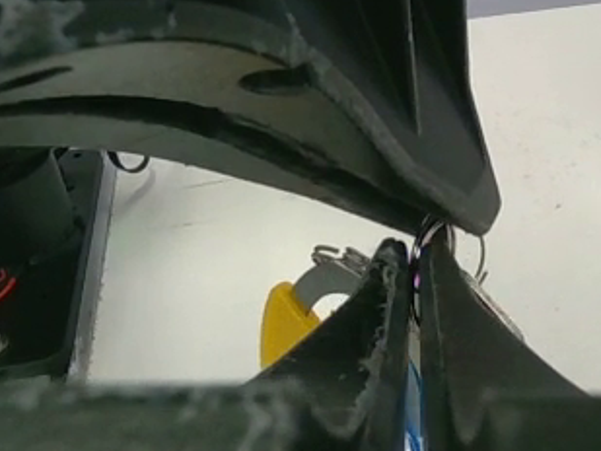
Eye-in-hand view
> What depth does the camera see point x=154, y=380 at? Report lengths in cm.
39cm
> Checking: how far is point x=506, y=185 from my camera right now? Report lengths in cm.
47cm
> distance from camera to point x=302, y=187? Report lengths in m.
0.13m
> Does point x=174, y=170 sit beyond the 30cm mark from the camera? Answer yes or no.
yes
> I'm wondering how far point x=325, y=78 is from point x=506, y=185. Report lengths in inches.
16in
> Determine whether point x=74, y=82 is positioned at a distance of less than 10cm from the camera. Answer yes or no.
yes
